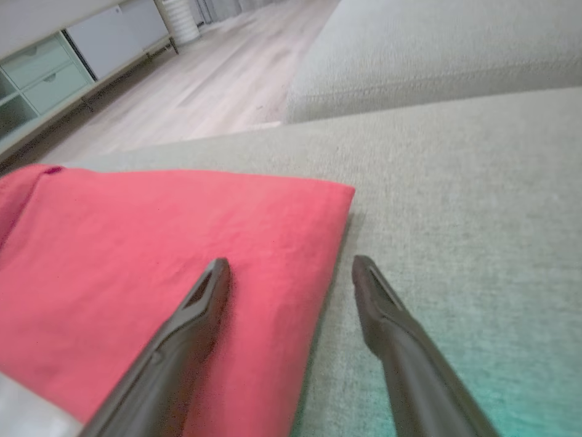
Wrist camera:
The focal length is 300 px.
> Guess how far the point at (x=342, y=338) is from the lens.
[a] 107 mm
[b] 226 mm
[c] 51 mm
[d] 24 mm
a
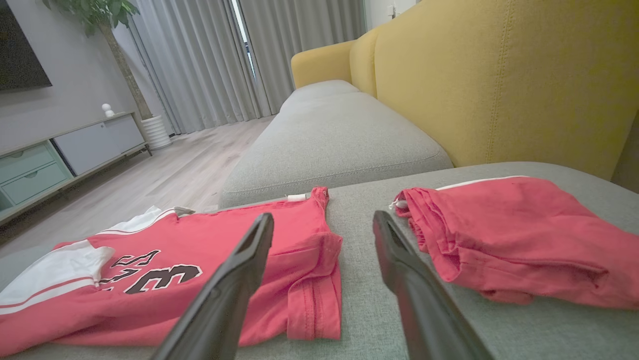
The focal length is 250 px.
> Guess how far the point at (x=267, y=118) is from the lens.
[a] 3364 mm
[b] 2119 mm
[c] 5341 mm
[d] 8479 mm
a
